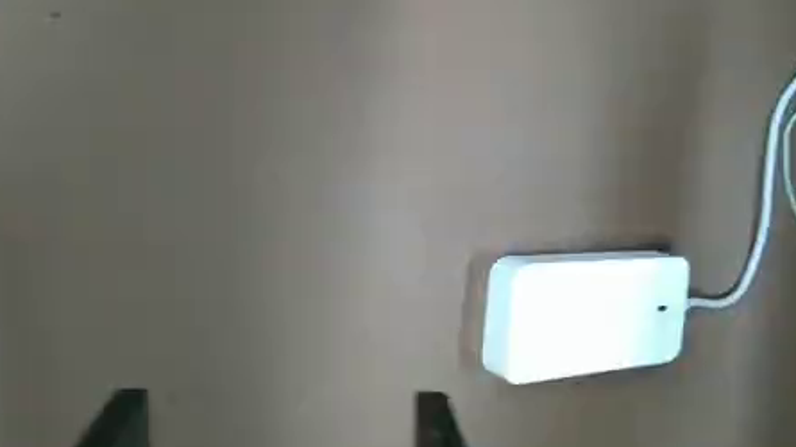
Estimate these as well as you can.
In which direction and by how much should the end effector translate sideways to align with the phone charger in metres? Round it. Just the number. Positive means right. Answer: 0.18
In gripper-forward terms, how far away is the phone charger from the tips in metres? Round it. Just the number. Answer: 0.34
